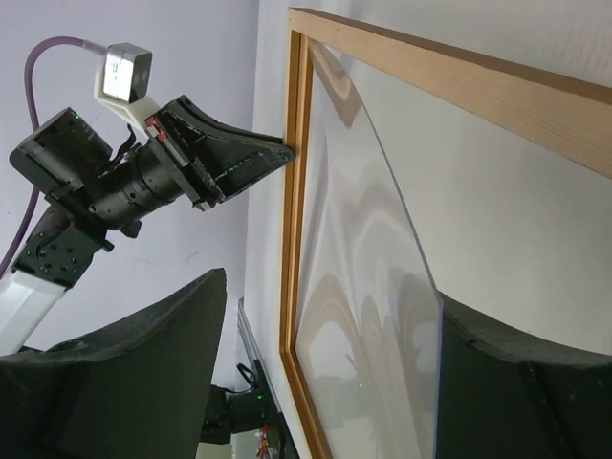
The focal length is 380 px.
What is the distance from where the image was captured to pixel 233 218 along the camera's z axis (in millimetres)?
840

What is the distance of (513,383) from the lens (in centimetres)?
5.8

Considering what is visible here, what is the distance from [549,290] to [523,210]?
0.138 ft

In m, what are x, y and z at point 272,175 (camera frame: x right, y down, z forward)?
(-0.067, -0.101, 0.648)

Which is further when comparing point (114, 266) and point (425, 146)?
point (114, 266)

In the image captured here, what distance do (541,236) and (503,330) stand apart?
0.125 m

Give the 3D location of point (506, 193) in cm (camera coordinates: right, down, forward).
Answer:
(10.7, -2.2, 20.3)

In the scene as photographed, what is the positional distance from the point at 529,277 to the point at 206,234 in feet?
2.386

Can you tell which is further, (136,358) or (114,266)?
(114,266)

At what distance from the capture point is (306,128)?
0.359 meters

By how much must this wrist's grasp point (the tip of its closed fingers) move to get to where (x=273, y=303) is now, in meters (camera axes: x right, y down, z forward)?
(-0.064, 0.104, 0.496)

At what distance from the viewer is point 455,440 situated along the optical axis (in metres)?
0.083

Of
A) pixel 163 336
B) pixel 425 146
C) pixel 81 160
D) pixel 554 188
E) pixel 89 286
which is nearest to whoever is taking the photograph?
pixel 163 336

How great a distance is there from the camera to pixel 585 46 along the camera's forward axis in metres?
0.163

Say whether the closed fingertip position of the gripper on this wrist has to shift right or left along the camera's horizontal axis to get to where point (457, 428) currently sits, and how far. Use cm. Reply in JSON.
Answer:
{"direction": "right", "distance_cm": 3.4}

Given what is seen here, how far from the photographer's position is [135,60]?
304 mm

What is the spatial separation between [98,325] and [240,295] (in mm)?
320

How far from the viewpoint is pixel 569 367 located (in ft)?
0.152

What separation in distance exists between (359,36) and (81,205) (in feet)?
1.007

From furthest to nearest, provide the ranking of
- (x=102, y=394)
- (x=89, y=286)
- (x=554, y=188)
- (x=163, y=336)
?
(x=89, y=286)
(x=554, y=188)
(x=163, y=336)
(x=102, y=394)

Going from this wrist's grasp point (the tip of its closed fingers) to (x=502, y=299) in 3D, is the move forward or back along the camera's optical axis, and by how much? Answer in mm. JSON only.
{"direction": "forward", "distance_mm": 57}

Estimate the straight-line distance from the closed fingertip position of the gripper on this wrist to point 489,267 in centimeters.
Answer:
12.4

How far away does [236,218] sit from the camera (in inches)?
33.18

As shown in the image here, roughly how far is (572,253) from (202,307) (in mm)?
164

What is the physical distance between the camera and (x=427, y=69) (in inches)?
6.26

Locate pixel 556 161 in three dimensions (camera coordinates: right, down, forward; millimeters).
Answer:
(117, -35, 176)

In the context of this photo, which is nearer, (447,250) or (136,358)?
(136,358)
